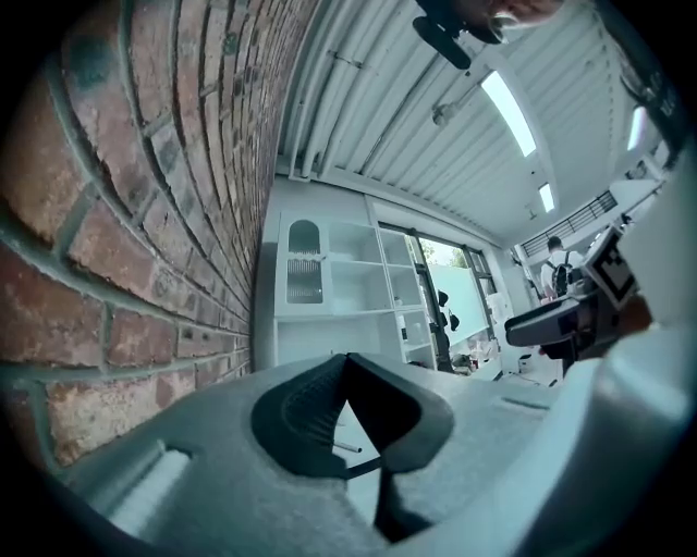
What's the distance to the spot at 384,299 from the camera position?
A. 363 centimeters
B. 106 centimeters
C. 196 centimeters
B
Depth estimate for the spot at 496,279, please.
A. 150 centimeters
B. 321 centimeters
B
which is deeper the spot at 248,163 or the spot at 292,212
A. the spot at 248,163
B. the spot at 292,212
B
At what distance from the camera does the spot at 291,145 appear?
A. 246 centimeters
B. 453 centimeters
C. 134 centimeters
C
